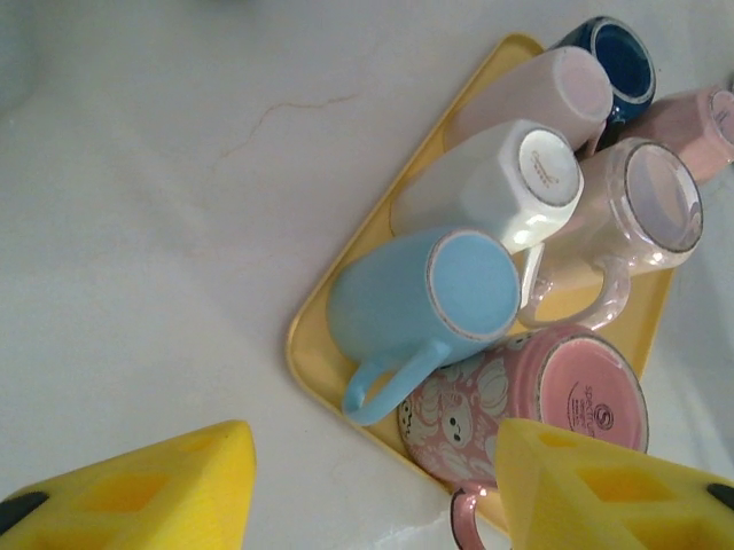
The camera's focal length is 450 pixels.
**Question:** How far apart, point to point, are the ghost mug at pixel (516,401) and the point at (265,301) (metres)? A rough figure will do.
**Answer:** 0.16 m

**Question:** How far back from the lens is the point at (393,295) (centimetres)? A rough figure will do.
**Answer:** 23 cm

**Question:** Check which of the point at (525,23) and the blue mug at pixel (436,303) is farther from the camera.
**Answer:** the point at (525,23)

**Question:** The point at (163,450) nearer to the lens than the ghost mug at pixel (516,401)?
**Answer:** yes

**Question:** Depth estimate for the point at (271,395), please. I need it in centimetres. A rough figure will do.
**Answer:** 27 cm

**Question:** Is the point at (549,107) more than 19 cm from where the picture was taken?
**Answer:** yes

